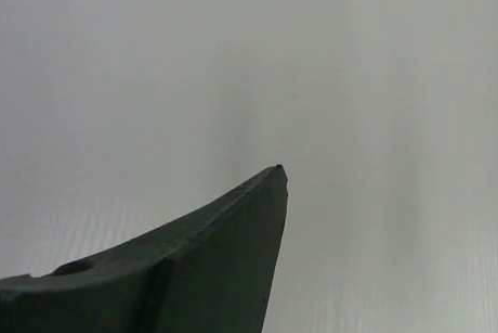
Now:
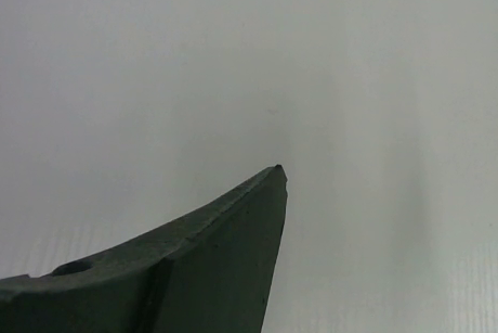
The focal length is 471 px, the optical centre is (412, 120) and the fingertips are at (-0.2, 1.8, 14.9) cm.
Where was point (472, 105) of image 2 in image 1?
[472, 103]
